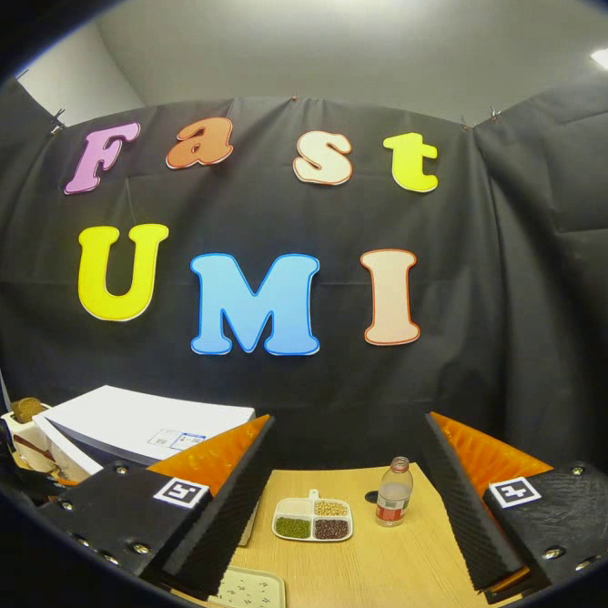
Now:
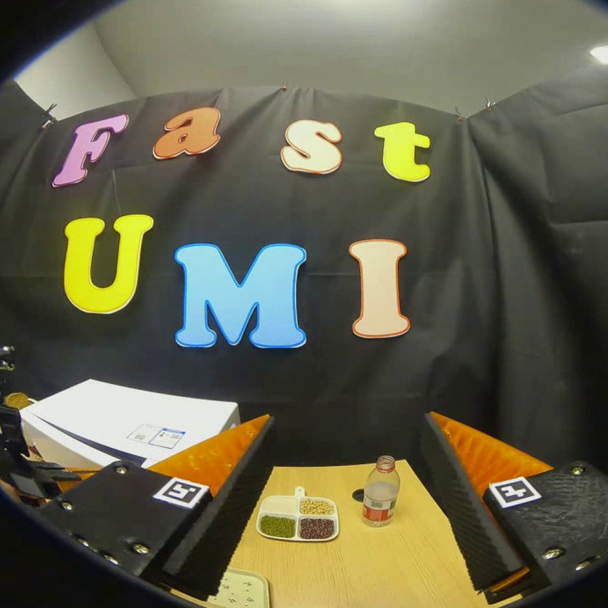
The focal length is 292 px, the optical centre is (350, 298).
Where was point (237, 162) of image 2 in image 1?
[250, 173]
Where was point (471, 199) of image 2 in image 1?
[479, 209]
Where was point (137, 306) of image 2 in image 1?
[153, 314]
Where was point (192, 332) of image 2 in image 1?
[207, 340]
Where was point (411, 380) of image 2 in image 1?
[422, 386]
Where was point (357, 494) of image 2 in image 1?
[370, 495]
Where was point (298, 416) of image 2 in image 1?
[312, 421]
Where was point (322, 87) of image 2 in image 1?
[331, 98]
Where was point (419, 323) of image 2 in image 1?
[429, 330]
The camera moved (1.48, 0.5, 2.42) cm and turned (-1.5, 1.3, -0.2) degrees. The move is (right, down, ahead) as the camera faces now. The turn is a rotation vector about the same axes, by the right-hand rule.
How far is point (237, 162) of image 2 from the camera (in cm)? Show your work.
Same point in image 1: (250, 173)
Lens distortion: too large to triangulate
Depth ≈ 72.5 cm
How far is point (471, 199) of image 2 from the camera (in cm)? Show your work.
Same point in image 1: (479, 209)
Lens distortion: too large to triangulate
Depth ≈ 81.7 cm
